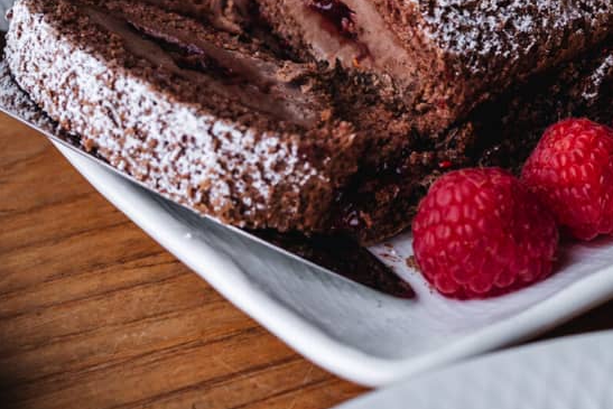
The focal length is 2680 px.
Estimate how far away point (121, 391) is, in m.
0.453
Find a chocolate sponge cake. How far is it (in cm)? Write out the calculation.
Pixel: (187, 99)
Edge pixels: (11, 15), (344, 177)
Apparent size = √((344 − 11)² + (177 − 15)²) = 370 px
Actual size ≈ 6.6 cm
Distance from the camera = focal length × actual size / apparent size = 2680 × 6.6 / 370 = 47.8 cm
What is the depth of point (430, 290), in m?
0.458
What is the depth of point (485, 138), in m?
0.486
